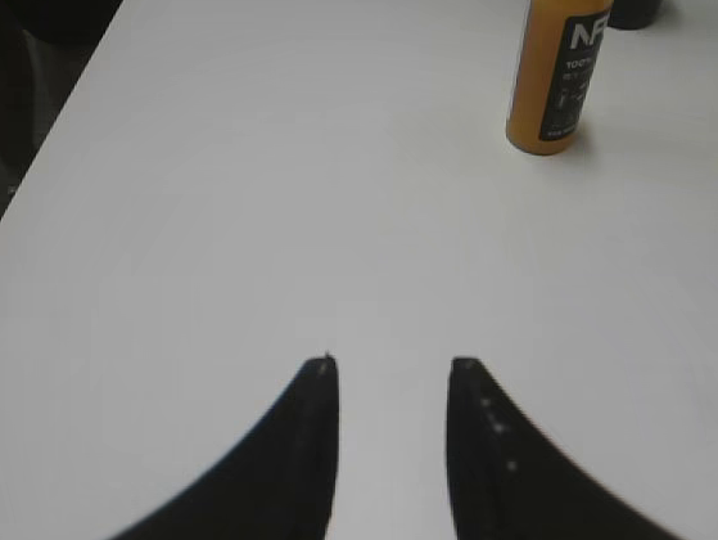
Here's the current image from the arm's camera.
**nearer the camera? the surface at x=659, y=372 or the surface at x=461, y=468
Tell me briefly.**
That would be the surface at x=461, y=468.

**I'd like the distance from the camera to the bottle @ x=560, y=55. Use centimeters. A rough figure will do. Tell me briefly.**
The bottle @ x=560, y=55 sits about 36 cm away.

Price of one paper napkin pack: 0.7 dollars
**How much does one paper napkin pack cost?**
0.7 dollars

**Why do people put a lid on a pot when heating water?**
A lid keeps the heat in, so the water boils faster.

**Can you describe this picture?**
A dark two-fingered gripper hovers over a mostly bare pale tabletop, with an orange-brown container and part of a dark object at the top right.

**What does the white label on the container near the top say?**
The label is dark, not white; it starts with "NF" or similar.

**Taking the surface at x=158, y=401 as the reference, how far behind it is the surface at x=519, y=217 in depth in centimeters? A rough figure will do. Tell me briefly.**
About 6 cm.

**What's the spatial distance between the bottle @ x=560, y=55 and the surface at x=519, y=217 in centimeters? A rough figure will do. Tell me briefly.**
Looks like 10 cm.

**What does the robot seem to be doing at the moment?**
Perhaps approaching an object to pick up

